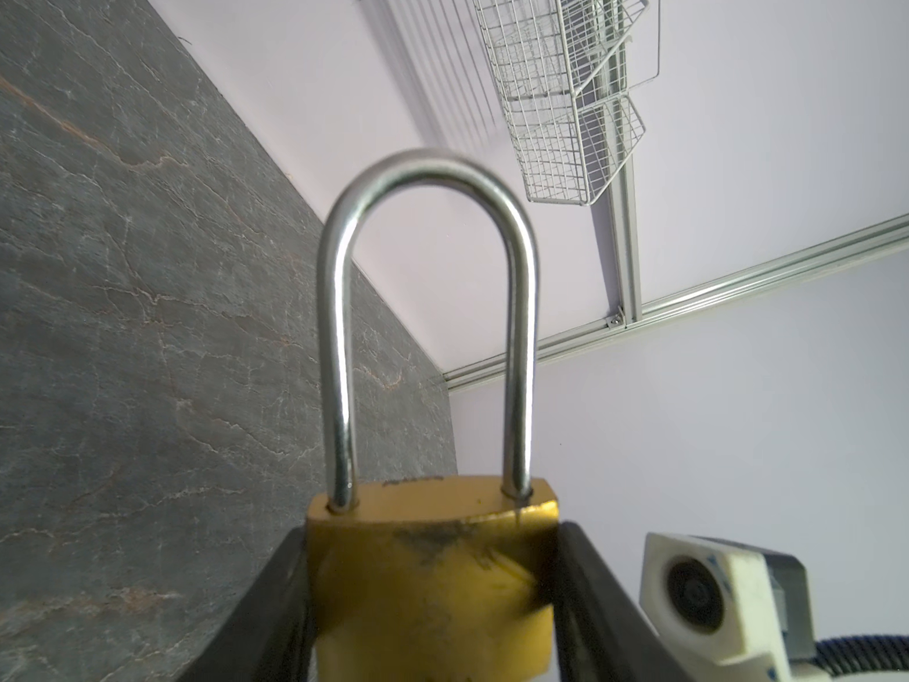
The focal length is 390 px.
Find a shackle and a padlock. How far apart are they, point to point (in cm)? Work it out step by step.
Shackle: at (416, 167), depth ≈ 7.6 cm
Padlock: at (427, 555), depth ≈ 7.9 cm
Gap in the image plane ≈ 7.2 cm
Depth gap = 7.9 − 7.6 = 0.3 cm
Total distance = √(gap in the image plane² + depth gap²) = √(7.2² + 0.3²) = 7.2 cm
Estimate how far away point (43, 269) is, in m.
0.21
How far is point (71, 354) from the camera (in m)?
0.21
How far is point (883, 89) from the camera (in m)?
0.49
